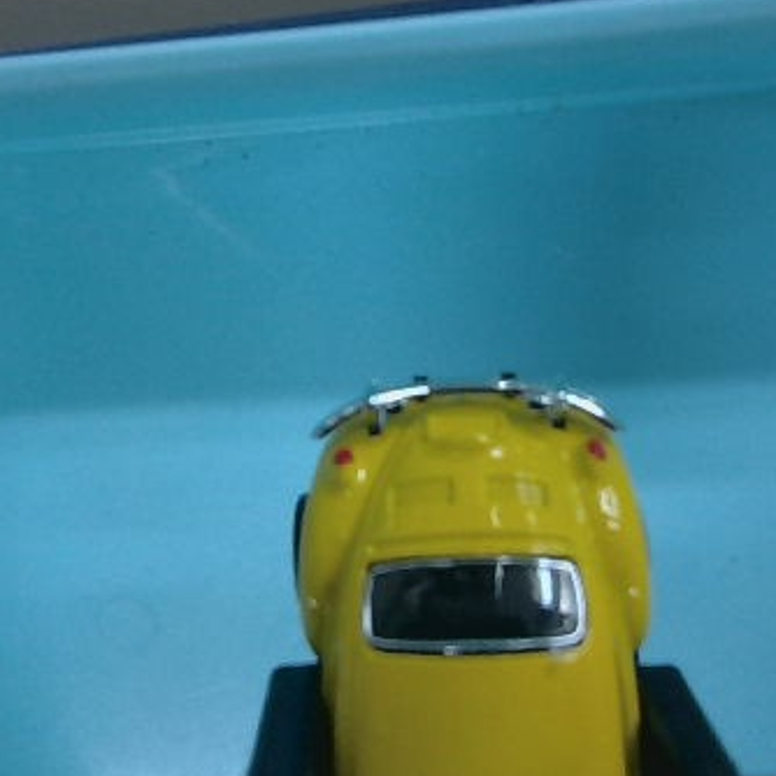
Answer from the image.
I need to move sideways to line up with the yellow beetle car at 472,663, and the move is 0.003 m to the left.
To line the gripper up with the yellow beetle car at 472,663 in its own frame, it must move 0.023 m up.
